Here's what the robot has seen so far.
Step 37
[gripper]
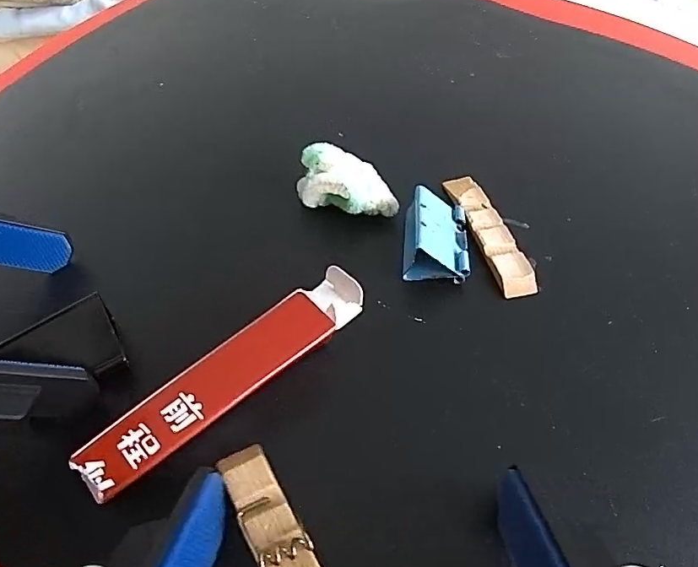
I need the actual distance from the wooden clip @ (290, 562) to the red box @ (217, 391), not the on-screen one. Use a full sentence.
The real-world distance between the wooden clip @ (290, 562) and the red box @ (217, 391) is approximately 4.5cm.
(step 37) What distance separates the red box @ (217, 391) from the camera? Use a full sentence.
The z-distance from the camera to the red box @ (217, 391) is 12.4cm.
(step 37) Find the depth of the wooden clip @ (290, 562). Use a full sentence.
The image puts the wooden clip @ (290, 562) at a depth of 10.3cm.
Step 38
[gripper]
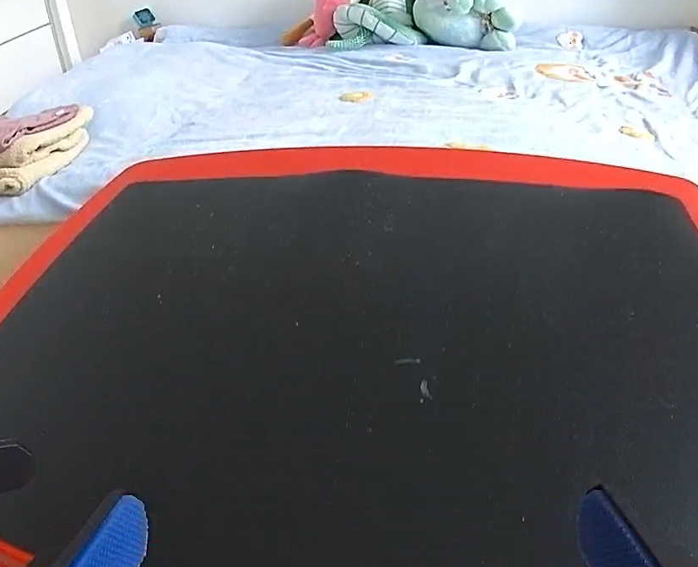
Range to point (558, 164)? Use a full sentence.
From the viewpoint of this photo, point (558, 164) is 53.8cm away.
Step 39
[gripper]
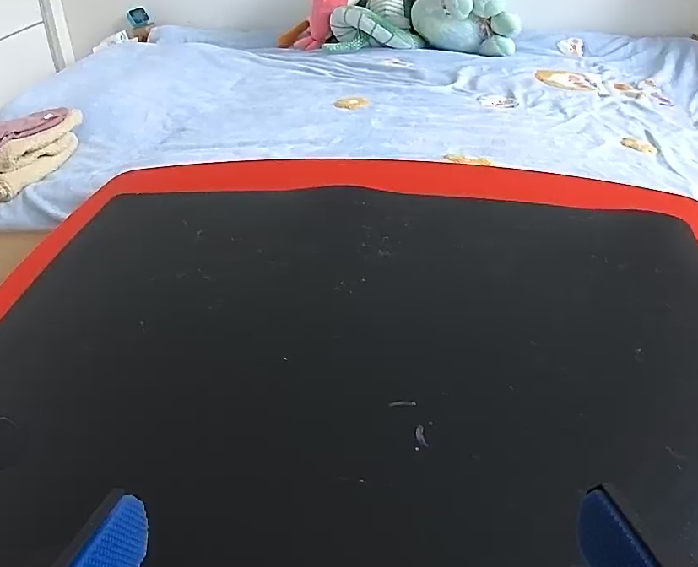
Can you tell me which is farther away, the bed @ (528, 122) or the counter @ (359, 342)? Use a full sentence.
Of the bed @ (528, 122) and the counter @ (359, 342), the more remote from the camera is the bed.
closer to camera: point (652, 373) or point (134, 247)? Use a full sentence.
Comparing point (652, 373) with point (134, 247), the nearer to the camera is point (652, 373).
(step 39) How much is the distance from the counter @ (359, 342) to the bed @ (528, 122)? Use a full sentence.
The vector from the counter @ (359, 342) to the bed @ (528, 122) has a length of 66.2cm.
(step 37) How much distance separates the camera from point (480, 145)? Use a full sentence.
The depth of point (480, 145) is 21.8cm.
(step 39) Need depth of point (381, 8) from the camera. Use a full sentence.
The range from the camera to point (381, 8) is 127.3cm.
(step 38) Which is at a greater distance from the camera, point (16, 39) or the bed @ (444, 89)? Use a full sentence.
As for point (16, 39) and the bed @ (444, 89), the farther away is point (16, 39).
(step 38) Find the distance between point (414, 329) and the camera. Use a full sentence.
The depth of point (414, 329) is 34.8cm.
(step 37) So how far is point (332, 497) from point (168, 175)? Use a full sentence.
The 3D distance between point (332, 497) and point (168, 175) comes to 15.5cm.
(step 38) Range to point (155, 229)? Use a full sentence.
The z-distance from the camera to point (155, 229) is 49.9cm.
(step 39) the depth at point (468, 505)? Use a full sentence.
The camera's distance to point (468, 505) comes out to 24.3cm.
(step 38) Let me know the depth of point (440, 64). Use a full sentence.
Along the camera's viewing axis, point (440, 64) is 114.4cm out.
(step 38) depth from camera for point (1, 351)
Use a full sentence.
Point (1, 351) appears at a camera distance of 37.6cm.
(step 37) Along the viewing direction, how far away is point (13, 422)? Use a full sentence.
From where the picture was taken, point (13, 422) is about 11.2cm away.
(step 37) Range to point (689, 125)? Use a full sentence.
The z-distance from the camera to point (689, 125) is 24.3cm.
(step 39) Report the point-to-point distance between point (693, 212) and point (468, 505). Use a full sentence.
The Euclidean distance from point (693, 212) to point (468, 505) measures 43.1cm.
